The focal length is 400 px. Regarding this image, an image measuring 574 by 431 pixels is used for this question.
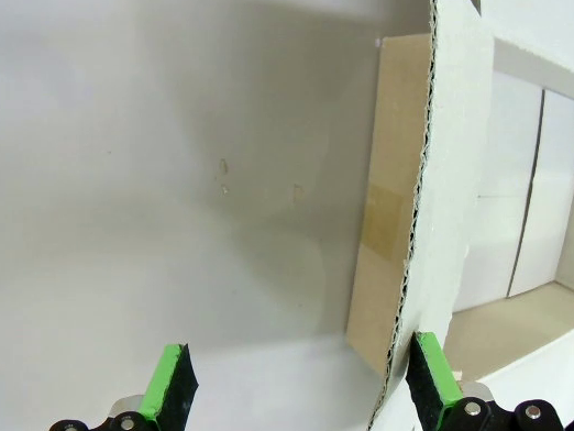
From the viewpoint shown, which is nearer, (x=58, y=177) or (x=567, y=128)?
(x=58, y=177)

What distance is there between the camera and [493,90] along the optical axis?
32.3 cm

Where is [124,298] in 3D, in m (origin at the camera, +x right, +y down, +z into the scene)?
(-0.109, 0.056, 0.250)

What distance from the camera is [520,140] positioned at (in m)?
0.354

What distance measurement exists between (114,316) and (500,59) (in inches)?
13.20

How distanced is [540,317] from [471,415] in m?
0.367

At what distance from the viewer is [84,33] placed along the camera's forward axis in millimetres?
195

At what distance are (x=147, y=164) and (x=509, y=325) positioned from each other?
36.2cm

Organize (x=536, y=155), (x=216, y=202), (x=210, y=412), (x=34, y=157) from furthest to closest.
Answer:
(x=536, y=155) → (x=210, y=412) → (x=216, y=202) → (x=34, y=157)

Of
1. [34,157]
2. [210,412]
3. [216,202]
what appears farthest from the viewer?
[210,412]

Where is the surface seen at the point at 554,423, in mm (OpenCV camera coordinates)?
(70, 52, 76)

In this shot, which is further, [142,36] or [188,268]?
[188,268]

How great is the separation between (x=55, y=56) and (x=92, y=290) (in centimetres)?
15.1

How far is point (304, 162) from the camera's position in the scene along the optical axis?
0.894ft

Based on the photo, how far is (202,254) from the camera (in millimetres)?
263

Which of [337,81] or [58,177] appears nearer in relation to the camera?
[58,177]

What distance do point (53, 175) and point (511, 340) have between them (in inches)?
15.66

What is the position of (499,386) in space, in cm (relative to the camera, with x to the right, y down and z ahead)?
(17.7, 13.8, 27.6)

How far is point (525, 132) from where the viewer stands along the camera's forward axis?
0.354 metres

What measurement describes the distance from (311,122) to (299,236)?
8.2cm

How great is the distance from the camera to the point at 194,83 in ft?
0.752

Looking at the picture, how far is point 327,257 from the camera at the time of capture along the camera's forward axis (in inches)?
11.92

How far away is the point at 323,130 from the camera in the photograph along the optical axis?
271 millimetres
